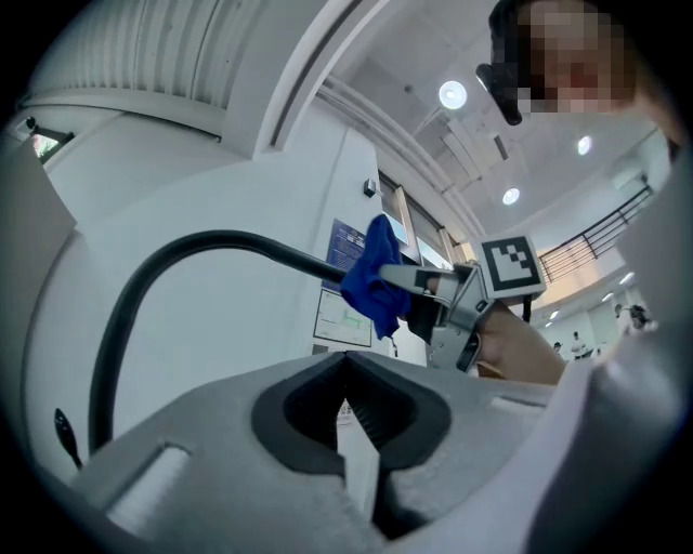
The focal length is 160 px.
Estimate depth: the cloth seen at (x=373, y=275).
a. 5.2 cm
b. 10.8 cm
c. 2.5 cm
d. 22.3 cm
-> d
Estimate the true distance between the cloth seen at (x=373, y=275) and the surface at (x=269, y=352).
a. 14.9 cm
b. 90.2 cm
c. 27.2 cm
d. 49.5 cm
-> d
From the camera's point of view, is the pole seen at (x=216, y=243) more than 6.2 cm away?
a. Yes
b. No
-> a
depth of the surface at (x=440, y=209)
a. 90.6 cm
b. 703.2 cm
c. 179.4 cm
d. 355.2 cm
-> d
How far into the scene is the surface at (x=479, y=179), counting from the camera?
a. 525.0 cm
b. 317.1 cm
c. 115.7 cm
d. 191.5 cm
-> b
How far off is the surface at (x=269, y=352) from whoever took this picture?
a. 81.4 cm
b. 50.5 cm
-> b
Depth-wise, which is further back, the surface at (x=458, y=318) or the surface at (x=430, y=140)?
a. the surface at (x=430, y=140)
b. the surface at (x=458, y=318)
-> a
